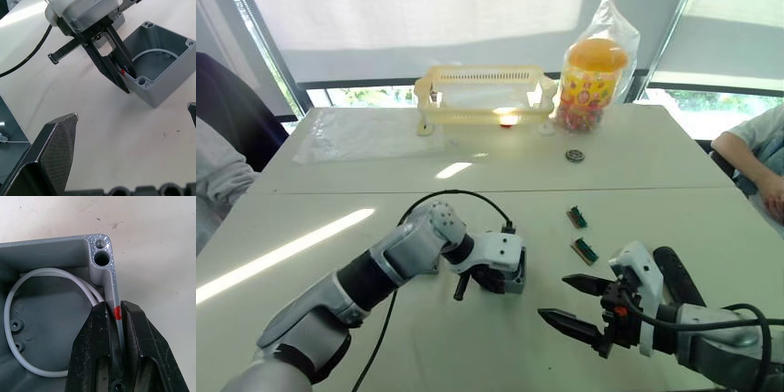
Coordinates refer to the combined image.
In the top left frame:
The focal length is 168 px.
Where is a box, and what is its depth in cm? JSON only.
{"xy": [171, 85], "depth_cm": 18.1}
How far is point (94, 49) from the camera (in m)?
0.18
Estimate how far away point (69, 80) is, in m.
0.26
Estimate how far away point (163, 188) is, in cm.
5.2
